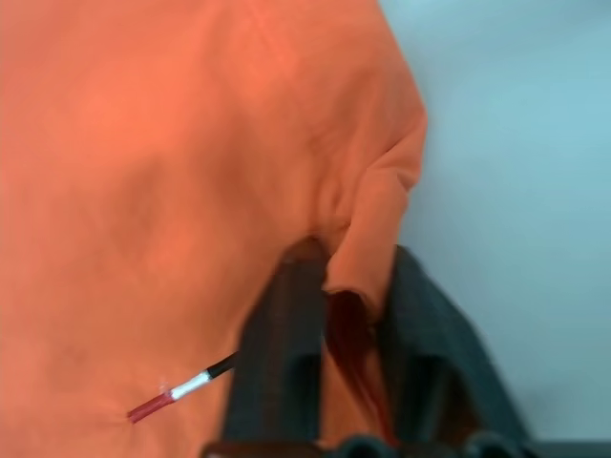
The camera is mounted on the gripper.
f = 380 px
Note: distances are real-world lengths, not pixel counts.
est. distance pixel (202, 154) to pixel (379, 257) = 5 centimetres
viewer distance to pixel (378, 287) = 7 centimetres
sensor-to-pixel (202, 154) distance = 9 centimetres
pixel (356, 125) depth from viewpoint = 9 centimetres
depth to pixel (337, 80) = 9 centimetres
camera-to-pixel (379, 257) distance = 7 centimetres
